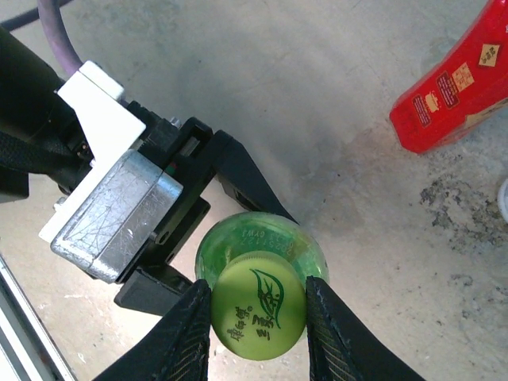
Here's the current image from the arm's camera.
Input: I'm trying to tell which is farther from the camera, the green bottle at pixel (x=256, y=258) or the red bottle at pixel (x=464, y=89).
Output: red bottle
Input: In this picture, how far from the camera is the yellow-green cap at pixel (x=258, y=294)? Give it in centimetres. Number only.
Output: 9.1
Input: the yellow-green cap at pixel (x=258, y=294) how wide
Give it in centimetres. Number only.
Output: 2.8
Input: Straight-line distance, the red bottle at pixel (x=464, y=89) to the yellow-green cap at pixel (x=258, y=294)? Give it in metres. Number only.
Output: 0.217
